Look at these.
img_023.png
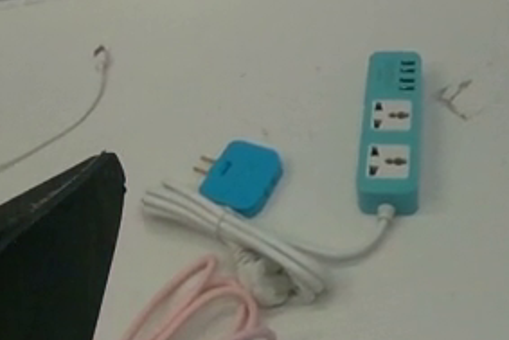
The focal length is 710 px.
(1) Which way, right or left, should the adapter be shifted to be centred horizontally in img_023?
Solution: Left.
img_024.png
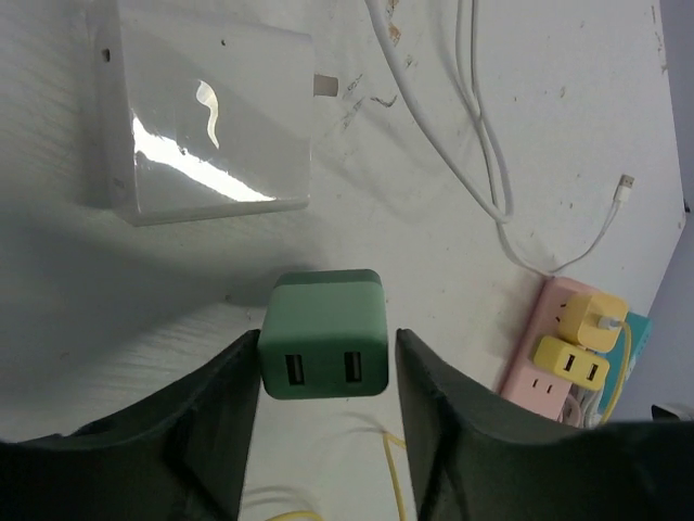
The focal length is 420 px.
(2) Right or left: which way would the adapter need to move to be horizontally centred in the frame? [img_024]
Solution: Right.
